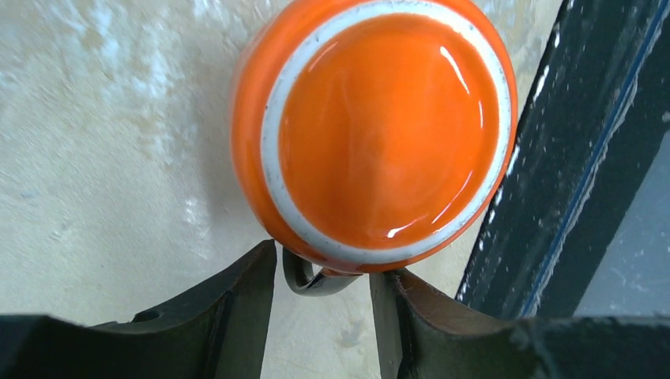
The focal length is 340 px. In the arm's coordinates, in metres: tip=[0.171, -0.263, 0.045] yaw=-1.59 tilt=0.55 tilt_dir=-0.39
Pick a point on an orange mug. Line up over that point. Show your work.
Orange mug: pixel (373, 110)
Spot straight below the gripper: (321, 248)
Gap right in the picture: about 0.005 m
Gap up in the picture: about 0.063 m
Picture right, in the arm's axes = (cos(yaw), sin(yaw)) = (cos(-1.59), sin(-1.59)) = (-0.019, -1.000)
Picture up, in the arm's axes = (-sin(yaw), cos(yaw)) = (1.000, -0.019)
Move = gap right * picture right + gap up * picture up = 0.005 * (-0.019, -1.000) + 0.063 * (1.000, -0.019) = (0.063, -0.006) m
Goal = tip + move = (0.171, -0.263) + (0.063, -0.006) = (0.234, -0.269) m
Length of the move = sqrt(0.063^2 + (-0.006)^2) = 0.063 m
Lined up before moving (within 0.02 m)? 0.063 >= 0.02, so no
